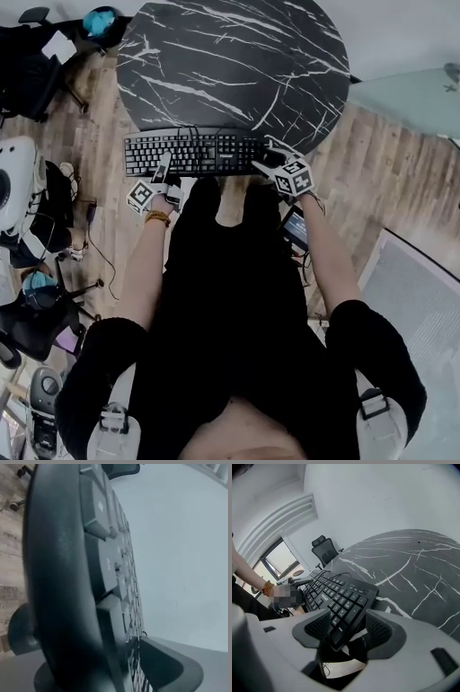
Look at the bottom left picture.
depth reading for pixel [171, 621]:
75.1 cm
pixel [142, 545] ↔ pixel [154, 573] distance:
27.3 cm
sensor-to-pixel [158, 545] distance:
86.1 cm
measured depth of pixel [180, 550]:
80.2 cm
